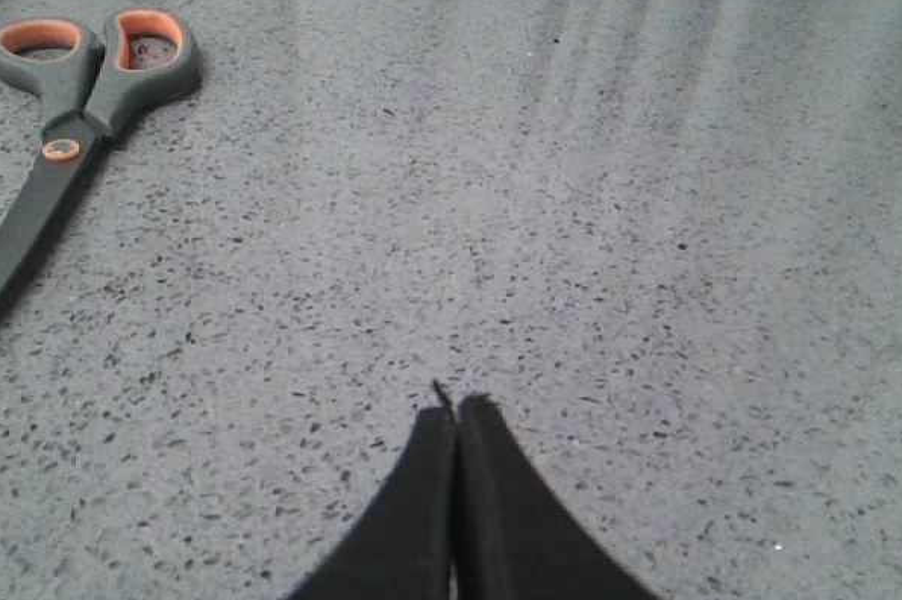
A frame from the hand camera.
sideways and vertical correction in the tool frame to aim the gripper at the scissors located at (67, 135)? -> The alignment correction needed for the scissors located at (67, 135) in the gripper's frame is 12.9 cm left and 2.2 cm up.
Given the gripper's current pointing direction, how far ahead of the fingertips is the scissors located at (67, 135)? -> Close to 14.9 cm.
